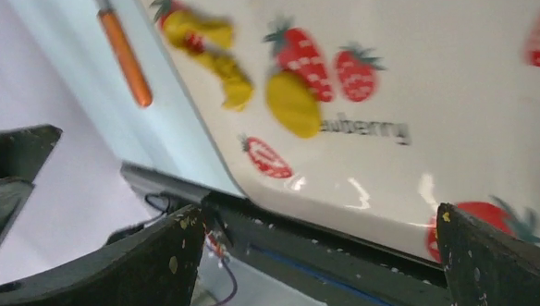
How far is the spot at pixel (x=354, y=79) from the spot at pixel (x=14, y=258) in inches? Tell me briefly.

About 32.3 inches, straight-line.

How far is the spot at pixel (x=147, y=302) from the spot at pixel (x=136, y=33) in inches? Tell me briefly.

About 15.5 inches, straight-line.

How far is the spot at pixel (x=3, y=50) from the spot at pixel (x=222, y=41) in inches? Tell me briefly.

About 24.7 inches, straight-line.

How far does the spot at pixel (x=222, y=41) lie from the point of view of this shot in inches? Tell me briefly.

About 12.7 inches from the camera.

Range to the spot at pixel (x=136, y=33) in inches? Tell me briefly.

The spot at pixel (x=136, y=33) sits about 17.5 inches away.

